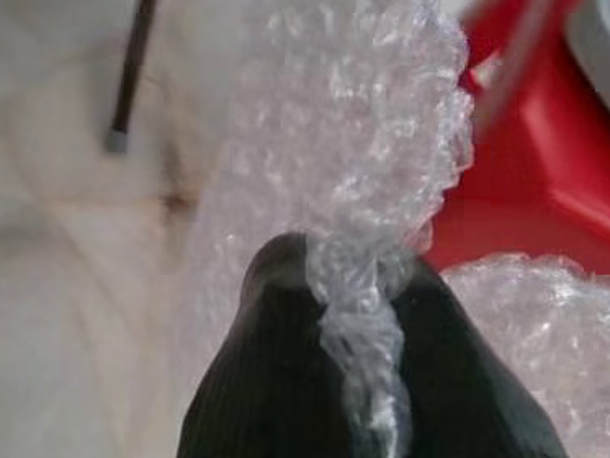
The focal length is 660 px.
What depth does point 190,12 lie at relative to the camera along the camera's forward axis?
0.859 meters

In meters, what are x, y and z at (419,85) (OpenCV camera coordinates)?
(0.017, -0.021, 0.102)

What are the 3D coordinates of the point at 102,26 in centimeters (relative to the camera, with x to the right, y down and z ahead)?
(-26.0, -25.8, 82.8)

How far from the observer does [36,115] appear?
783mm

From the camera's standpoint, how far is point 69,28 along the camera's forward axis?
2.686 feet

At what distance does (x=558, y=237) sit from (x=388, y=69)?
1.035 feet

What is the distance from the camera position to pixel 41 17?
815 mm

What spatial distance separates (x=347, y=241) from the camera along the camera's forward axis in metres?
0.078

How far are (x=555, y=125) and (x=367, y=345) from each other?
14.05 inches

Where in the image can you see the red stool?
(556, 182)

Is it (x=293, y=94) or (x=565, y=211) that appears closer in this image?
(x=293, y=94)

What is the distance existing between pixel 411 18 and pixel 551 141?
300 mm

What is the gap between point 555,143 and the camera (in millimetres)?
385

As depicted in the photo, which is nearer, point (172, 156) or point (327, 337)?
point (327, 337)

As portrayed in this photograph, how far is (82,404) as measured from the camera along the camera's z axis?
0.674 meters

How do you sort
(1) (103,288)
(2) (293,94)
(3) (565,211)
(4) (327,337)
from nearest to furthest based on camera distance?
(4) (327,337), (2) (293,94), (3) (565,211), (1) (103,288)

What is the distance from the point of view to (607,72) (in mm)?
370

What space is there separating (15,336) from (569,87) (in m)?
0.577
